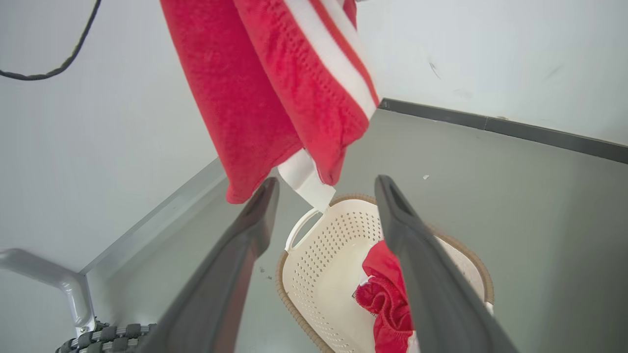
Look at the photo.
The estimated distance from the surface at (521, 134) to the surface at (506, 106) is 8.3 cm.
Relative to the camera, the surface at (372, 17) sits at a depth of 69.0 cm.
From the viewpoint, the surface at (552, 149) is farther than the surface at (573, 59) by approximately 11.3 cm.
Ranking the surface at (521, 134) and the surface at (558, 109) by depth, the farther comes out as the surface at (521, 134).
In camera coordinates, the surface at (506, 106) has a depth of 58.4 cm.
